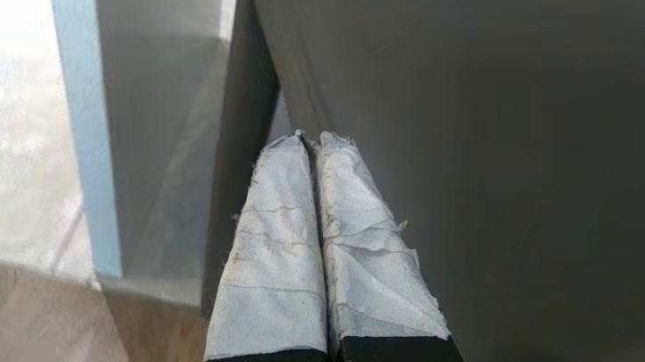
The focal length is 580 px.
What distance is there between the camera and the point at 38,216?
84.5cm

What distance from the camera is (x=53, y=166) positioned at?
2.993 feet

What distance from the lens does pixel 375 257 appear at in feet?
0.328

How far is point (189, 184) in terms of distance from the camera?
0.953 m

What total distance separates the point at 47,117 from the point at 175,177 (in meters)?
0.263

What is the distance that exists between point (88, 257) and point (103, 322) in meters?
0.107

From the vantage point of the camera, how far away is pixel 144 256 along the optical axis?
33.33 inches

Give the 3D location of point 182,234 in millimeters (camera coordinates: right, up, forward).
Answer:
(-219, -83, 887)

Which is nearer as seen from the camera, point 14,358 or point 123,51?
point 123,51

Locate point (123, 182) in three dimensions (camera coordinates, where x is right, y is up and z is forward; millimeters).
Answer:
(-249, -2, 698)

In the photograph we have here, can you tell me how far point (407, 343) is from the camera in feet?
0.280

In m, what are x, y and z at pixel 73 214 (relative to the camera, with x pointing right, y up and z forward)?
(-0.389, -0.051, 0.866)

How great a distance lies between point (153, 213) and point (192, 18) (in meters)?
0.317

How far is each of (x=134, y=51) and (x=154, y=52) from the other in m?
0.096

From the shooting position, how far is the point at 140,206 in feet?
2.684

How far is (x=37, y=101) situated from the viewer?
994mm

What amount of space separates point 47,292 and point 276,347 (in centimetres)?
79.9

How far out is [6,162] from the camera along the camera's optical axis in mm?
897

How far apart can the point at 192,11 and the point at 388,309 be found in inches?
34.62
